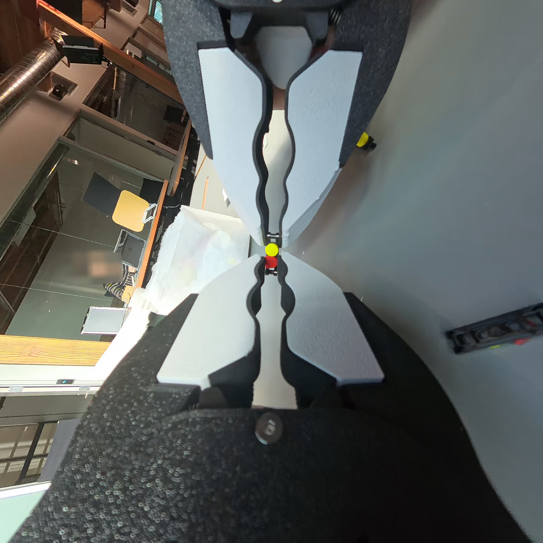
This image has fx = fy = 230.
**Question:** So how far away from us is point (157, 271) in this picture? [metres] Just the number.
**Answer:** 0.215

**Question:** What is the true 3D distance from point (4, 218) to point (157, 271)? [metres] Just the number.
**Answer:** 4.677

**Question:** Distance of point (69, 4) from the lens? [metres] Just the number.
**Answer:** 3.391

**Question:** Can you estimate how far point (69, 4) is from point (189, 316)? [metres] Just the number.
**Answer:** 5.971

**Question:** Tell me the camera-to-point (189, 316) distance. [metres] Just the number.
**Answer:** 0.084

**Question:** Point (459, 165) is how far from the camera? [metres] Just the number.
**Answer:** 0.101

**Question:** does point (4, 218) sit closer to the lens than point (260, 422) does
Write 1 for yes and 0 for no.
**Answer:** 0

